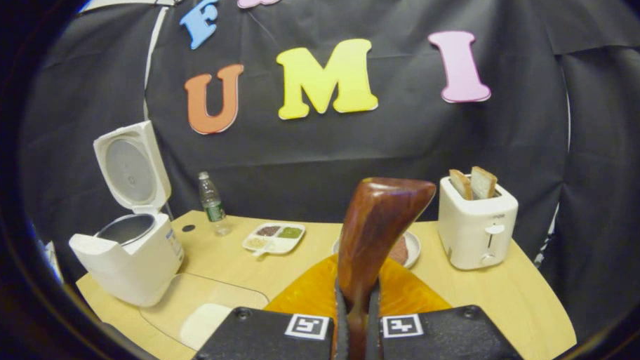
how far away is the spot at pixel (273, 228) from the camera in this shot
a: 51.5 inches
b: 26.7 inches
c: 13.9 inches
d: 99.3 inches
b

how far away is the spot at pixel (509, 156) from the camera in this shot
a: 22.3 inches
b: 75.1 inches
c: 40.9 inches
a

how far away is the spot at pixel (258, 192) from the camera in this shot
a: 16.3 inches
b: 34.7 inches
b

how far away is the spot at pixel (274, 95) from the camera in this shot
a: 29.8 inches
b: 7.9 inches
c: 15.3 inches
a

